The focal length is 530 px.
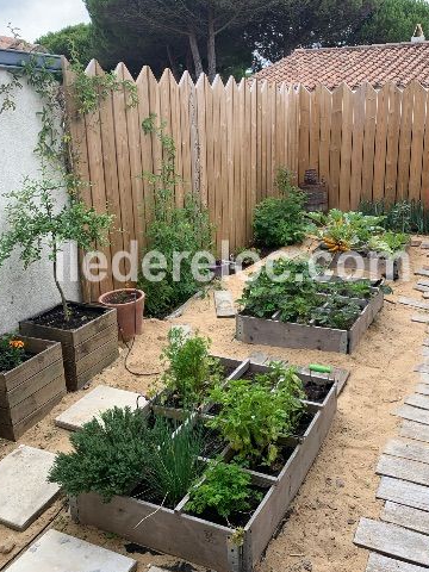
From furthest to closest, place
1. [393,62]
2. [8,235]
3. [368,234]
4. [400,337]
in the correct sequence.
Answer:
[393,62] > [368,234] > [400,337] > [8,235]

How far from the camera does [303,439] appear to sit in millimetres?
2691

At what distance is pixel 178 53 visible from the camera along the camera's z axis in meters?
22.2

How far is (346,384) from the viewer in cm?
370

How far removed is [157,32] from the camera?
21.0 metres

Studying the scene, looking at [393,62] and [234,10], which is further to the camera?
[234,10]

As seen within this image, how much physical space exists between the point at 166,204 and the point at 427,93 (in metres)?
4.39

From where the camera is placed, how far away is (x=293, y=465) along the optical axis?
2573 millimetres

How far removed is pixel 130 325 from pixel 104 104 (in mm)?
1873

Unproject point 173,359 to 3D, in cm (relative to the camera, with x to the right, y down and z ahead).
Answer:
(-25, 44, 320)

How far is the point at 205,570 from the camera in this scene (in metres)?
2.24

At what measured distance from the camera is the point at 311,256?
20.0 feet

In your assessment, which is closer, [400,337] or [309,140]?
[400,337]

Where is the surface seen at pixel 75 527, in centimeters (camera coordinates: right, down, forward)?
(-63, 110, 250)

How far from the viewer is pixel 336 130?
7.91m

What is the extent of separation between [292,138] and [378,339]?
15.3 ft

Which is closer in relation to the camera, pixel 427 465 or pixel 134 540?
pixel 134 540

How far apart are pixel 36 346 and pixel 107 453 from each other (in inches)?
55.9

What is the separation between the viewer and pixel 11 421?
3.16 metres

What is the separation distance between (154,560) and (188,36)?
2164cm

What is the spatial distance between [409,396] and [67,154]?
3094 mm

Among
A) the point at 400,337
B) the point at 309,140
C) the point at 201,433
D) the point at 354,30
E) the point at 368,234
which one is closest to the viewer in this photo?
the point at 201,433

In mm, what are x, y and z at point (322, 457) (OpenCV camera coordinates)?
(599, 947, 2949)
